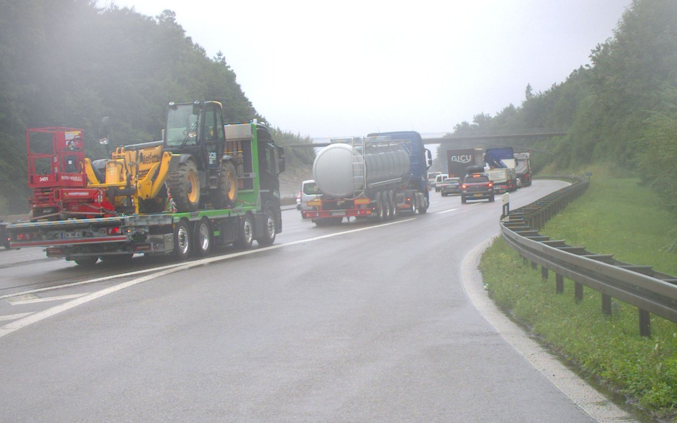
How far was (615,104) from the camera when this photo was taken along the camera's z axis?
64382 mm

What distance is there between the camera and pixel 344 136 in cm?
5325

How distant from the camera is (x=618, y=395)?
36.5 ft

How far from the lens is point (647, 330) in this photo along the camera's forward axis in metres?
13.7

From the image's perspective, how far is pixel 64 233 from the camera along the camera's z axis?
1123 inches

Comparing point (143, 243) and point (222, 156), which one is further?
point (222, 156)

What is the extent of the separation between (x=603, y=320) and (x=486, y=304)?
14.2 feet

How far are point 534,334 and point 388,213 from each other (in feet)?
123

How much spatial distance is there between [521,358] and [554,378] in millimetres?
1224

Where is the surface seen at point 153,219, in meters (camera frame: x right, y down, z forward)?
(-3.73, 0.17, 28.90)

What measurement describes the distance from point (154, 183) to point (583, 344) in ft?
64.4

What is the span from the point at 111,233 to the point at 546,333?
1507 centimetres

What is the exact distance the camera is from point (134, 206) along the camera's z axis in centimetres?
3011

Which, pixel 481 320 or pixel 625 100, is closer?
pixel 481 320

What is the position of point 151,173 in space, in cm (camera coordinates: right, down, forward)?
(-419, -84, 3225)

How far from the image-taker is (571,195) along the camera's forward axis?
5277 cm

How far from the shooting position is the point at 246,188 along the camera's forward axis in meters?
35.1

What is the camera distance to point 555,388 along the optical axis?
11052 mm

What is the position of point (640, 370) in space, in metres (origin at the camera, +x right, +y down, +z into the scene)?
(2.31, 1.21, 10.94)

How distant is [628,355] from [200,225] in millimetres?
20517

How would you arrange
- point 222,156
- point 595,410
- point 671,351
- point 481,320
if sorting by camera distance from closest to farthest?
point 595,410 → point 671,351 → point 481,320 → point 222,156

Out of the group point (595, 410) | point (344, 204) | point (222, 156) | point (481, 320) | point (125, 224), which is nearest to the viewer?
point (595, 410)

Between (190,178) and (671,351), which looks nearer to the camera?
(671,351)
